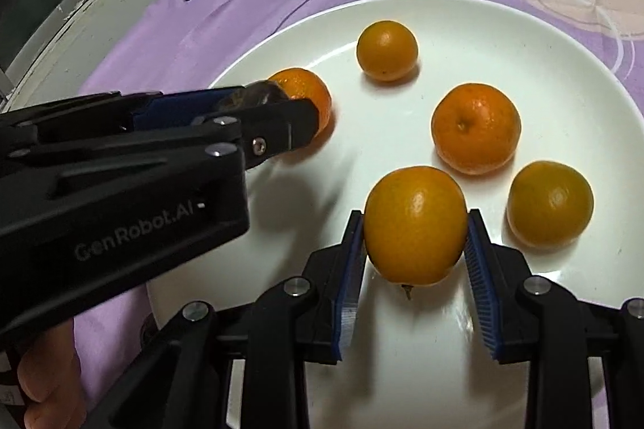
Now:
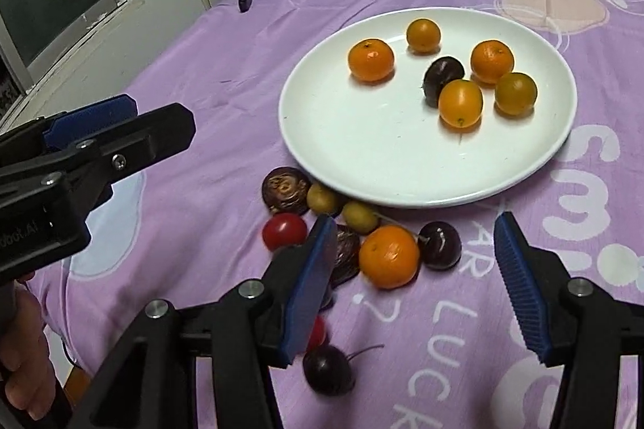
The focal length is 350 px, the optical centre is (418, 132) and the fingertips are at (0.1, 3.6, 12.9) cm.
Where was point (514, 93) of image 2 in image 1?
[549, 216]
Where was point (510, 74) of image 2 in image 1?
[531, 169]
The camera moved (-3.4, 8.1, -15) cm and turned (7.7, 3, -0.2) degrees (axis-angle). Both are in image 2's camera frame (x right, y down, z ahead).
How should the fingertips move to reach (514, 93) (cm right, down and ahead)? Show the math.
Match in image 1: (549, 216)
Lens distortion: small
Corrected for the turn = (549, 216) rotated by (-7.7, -3, 0.2) degrees = (533, 266)
Shift in y = 266 − 93 = 173 px
Pixels from centre = 266 − 132 = 134 px
Depth = (focal length × move down − pixels from centre × move ahead) / shift = (350 × 8.1 − 134 × (-15)) / 173 = (2835 − (-2010)) / 173 = 4845 / 173 = 28.0 cm
Right of the camera ≈ 7.9 cm
Down from the camera ≈ -3.2 cm
From the fingertips = (right, down, depth) − fingertips = (7.9, -3.2, 28.0) − (0.1, 3.6, 12.9) = (7.8, -6.8, 15.1) cm
If I closed now, would that point be between the fingertips? no
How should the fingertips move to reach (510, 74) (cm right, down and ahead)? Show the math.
Match in image 1: (531, 169)
Lens distortion: small
Corrected for the turn = (531, 169) rotated by (-7.7, -3, 0.2) degrees = (513, 217)
Shift in y = 217 − 74 = 143 px
Pixels from centre = 217 − 132 = 85 px
Depth = (focal length × move down − pixels from centre × move ahead) / shift = (350 × 8.1 − 85 × (-15)) / 143 = (2835 − (-1275)) / 143 = 4110 / 143 = 28.7 cm
Right of the camera ≈ 7.8 cm
Down from the camera ≈ -4.9 cm
From the fingertips = (right, down, depth) − fingertips = (7.8, -4.9, 28.7) − (0.1, 3.6, 12.9) = (7.7, -8.5, 15.8) cm
If I closed now, would that point be between the fingertips? no
